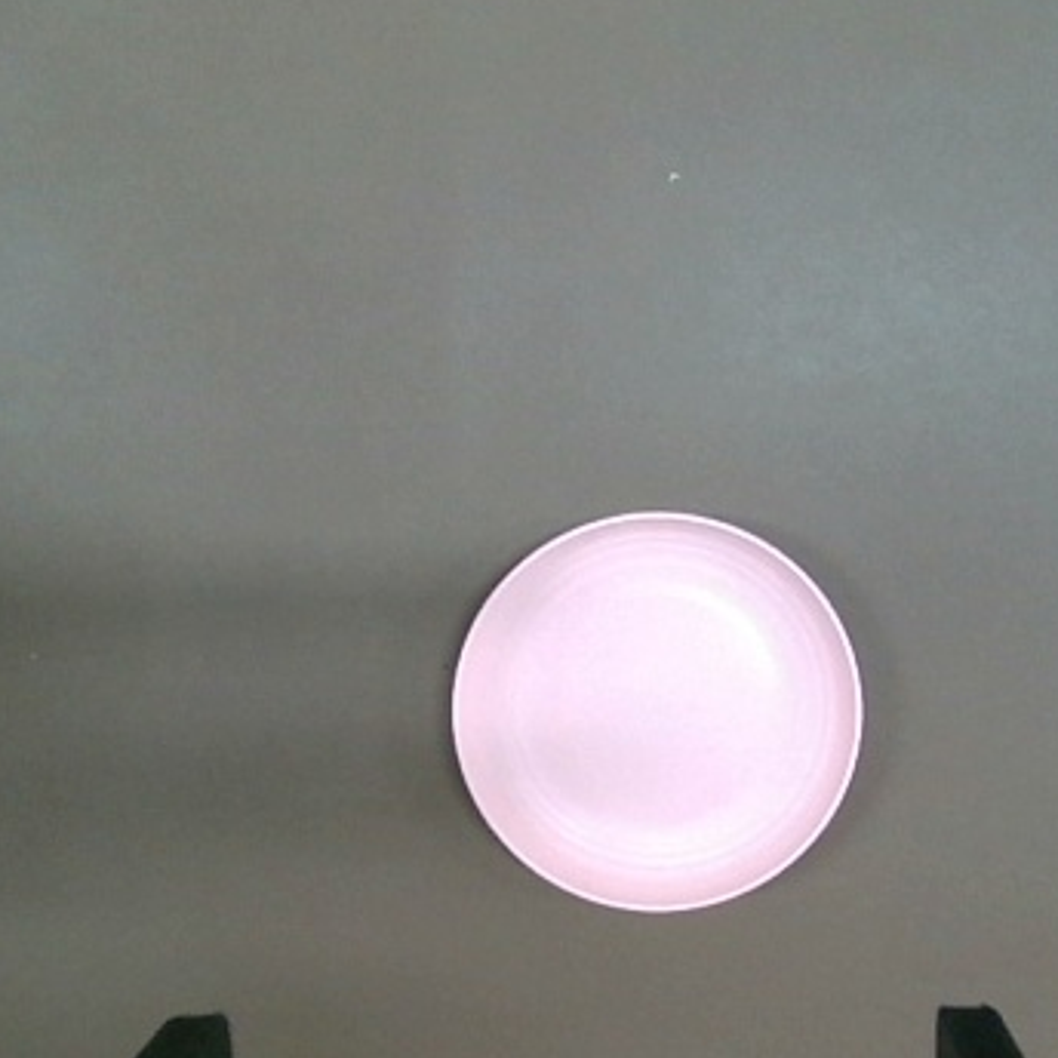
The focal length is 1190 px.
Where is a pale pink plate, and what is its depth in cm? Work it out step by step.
Pixel: (653, 687)
Endpoints: (453, 711), (859, 711)
Size in pixels = 859 − 453 = 406 px
Real size ≈ 19.7 cm
Distance from the camera = focal length × real size / size in pixels = 1190 × 19.7 / 406 = 57.7 cm
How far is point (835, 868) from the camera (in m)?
0.607
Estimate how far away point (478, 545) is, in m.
0.586
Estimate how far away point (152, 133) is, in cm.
56.1
